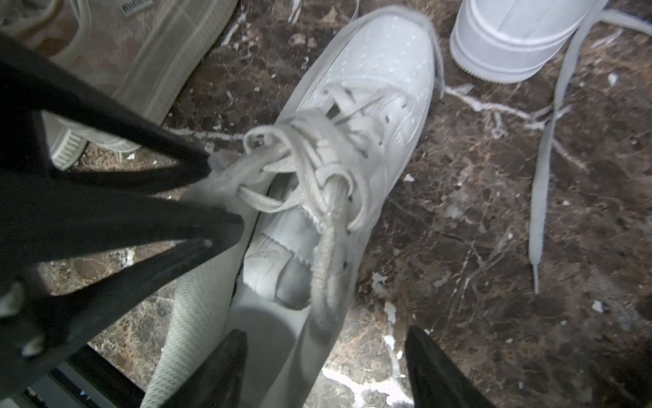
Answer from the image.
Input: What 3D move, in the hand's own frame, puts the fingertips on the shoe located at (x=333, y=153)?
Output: right: 0.4 cm; up: 6.3 cm; forward: 3.8 cm
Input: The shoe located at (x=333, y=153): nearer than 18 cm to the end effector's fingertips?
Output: yes
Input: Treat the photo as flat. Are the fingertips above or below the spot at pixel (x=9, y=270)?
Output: below
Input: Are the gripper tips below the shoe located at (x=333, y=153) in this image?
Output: yes
